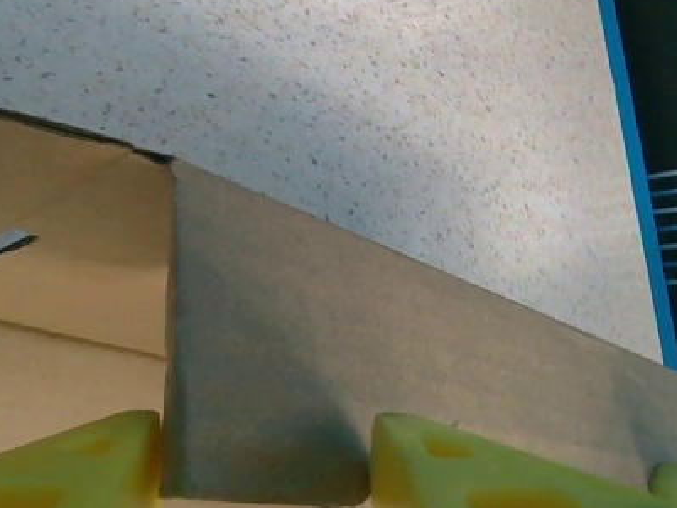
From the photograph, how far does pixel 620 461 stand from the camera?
6.35 inches

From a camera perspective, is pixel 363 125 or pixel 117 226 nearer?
pixel 117 226

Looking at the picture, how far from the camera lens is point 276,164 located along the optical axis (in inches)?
13.09

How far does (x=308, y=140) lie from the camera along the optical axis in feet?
1.15

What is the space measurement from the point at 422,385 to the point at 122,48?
0.716 feet

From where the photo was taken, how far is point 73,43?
25.6 cm

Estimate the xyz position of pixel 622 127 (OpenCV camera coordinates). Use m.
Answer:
(0.282, -0.128, 0.685)

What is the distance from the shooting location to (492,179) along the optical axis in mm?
482

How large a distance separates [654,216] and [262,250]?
695 mm

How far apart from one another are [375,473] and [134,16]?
0.821ft

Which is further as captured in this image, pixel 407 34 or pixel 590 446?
pixel 407 34

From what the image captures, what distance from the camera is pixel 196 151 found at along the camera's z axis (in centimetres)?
29.7

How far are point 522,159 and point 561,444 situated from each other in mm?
398

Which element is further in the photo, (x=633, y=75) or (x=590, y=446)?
(x=633, y=75)

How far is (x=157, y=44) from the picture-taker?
286 mm

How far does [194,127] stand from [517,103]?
30.8 centimetres

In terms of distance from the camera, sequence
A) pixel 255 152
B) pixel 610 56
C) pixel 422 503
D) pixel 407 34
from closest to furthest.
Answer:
pixel 422 503, pixel 255 152, pixel 407 34, pixel 610 56

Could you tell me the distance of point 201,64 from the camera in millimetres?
303

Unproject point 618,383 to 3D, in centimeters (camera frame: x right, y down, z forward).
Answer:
(7.1, 3.3, 17.9)

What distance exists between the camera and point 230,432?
0.281 feet

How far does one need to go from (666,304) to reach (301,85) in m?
0.52

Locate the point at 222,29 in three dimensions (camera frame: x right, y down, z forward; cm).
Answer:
(-5.7, -11.1, 31.4)

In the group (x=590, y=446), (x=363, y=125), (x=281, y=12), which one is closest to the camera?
(x=590, y=446)
